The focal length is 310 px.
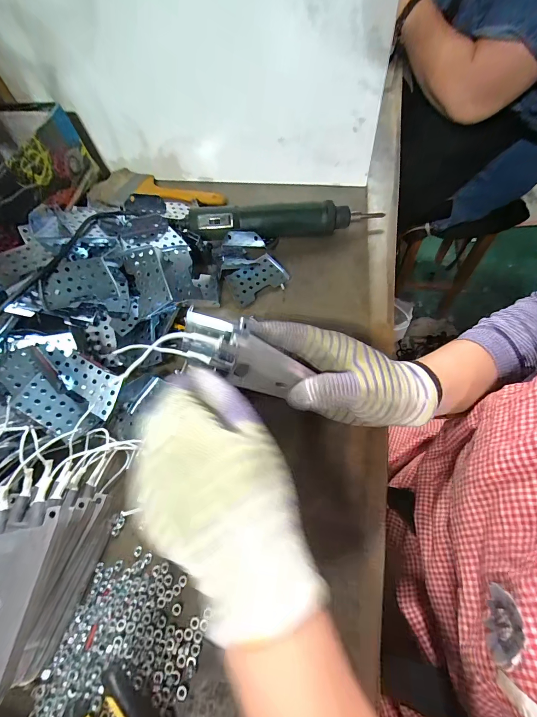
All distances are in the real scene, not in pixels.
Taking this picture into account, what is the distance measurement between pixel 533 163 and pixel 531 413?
86.3cm

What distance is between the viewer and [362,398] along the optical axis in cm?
22.0

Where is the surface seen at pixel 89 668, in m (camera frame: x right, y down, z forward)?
(-0.129, 0.223, 0.222)

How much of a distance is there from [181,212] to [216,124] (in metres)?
0.118

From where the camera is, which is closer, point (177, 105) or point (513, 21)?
point (177, 105)

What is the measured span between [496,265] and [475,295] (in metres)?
0.152

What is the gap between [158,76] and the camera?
0.364 metres

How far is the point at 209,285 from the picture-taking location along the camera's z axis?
1.219ft

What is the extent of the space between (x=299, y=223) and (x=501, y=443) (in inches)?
12.70

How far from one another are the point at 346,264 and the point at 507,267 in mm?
1426

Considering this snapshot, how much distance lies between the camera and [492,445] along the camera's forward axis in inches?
8.68

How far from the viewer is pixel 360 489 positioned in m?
0.265

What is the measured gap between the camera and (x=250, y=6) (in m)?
0.210

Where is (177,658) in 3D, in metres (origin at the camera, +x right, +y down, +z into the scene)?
(-0.065, 0.215, 0.221)

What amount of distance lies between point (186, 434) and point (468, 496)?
20.9 centimetres

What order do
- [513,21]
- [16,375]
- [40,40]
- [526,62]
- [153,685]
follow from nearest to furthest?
[153,685], [16,375], [40,40], [513,21], [526,62]

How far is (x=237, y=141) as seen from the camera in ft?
1.394

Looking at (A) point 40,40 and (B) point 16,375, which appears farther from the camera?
(A) point 40,40

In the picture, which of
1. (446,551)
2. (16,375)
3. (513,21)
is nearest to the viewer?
(446,551)

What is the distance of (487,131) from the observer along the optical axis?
2.166 feet

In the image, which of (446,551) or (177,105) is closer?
(446,551)

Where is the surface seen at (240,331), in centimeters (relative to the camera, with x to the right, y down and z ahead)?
(-2.0, -1.9, 21.4)

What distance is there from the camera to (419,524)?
287 millimetres
